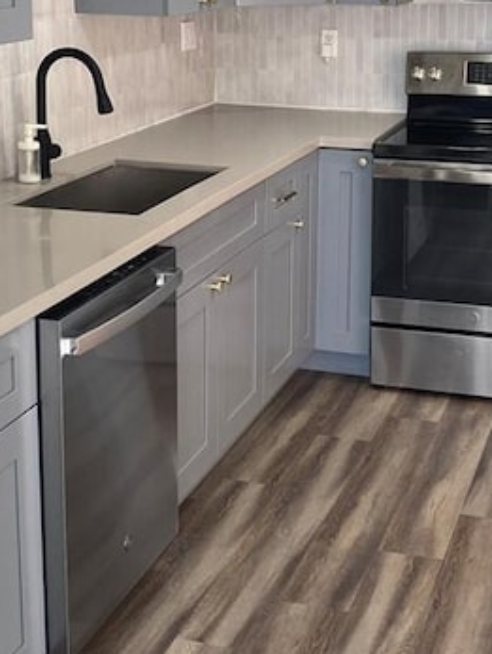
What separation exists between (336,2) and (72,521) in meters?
2.51

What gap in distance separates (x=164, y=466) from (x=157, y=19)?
195 centimetres

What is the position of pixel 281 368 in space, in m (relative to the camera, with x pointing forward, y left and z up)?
(4.17, -0.13, -0.14)

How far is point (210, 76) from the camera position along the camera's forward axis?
4.92m

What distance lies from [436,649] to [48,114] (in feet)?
6.29

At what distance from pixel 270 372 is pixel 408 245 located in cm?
68

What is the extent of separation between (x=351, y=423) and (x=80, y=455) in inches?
65.4

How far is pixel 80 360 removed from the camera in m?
2.59

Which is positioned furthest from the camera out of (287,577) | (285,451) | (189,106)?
(189,106)

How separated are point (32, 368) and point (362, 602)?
1.13 meters

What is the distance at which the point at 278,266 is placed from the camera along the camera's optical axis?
3.96 metres

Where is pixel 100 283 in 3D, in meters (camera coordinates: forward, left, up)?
(2.73, 0.33, 0.10)

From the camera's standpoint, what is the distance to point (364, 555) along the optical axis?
332cm

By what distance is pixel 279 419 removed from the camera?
4189 mm

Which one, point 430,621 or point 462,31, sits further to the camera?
point 462,31

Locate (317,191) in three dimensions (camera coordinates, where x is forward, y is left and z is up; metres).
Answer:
(4.32, -0.26, 0.50)

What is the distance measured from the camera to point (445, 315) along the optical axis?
423cm

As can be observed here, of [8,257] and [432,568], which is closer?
[8,257]

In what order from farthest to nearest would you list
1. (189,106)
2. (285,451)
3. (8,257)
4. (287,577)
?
1. (189,106)
2. (285,451)
3. (287,577)
4. (8,257)

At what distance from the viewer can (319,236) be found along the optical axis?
14.3 feet

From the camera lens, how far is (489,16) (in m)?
4.54

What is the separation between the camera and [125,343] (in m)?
2.79

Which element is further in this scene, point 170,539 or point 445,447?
point 445,447
